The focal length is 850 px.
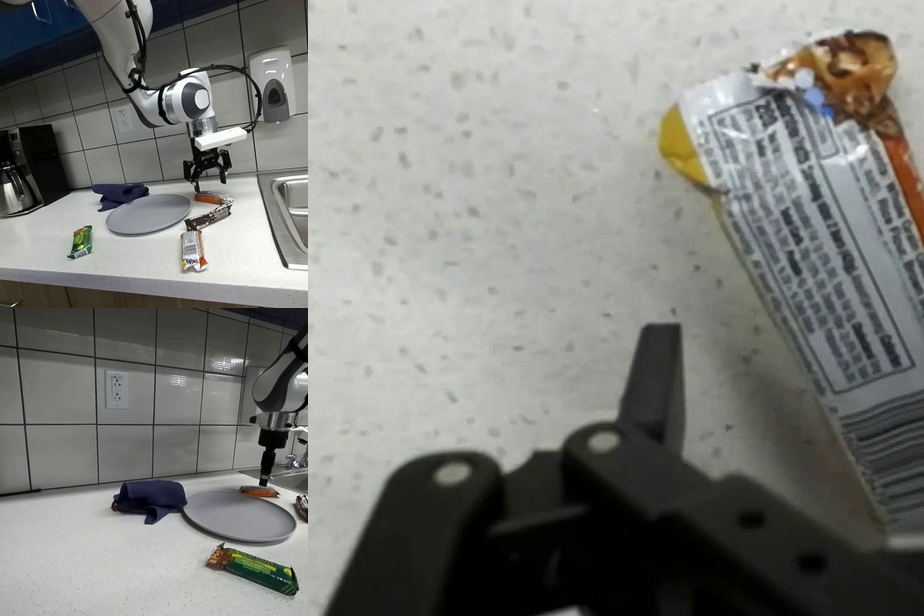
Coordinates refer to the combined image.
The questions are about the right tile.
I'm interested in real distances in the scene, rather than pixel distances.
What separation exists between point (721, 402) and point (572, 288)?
48 millimetres

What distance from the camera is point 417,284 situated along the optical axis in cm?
21.9

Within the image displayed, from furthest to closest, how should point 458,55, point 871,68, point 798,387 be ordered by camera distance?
point 798,387 → point 458,55 → point 871,68

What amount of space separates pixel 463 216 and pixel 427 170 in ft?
0.043

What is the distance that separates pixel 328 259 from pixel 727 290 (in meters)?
0.097

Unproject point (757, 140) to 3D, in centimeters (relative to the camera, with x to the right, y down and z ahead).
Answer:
(2.8, -3.4, 16.9)

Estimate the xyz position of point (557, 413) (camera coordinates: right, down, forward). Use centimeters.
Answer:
(-1.4, 2.7, 22.9)

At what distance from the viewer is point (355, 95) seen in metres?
0.200

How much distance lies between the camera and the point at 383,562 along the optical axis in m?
0.097

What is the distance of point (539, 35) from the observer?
18.6cm

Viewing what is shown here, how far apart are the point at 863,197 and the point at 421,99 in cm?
10.1

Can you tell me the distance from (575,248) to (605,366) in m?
0.032

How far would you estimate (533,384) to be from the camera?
226 mm

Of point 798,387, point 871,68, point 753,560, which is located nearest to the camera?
point 753,560

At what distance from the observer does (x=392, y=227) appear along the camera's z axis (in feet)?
0.699

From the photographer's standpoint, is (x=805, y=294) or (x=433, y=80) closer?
(x=805, y=294)

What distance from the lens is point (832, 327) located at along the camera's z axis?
17.6 cm

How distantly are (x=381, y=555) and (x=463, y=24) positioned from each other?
0.412ft

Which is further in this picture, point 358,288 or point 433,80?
point 358,288

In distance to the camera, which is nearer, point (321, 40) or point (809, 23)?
point (809, 23)

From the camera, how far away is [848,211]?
0.538ft

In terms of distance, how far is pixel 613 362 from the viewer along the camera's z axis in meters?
0.219

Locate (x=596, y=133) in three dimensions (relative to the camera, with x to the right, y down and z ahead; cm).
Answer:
(-0.4, -3.9, 19.3)
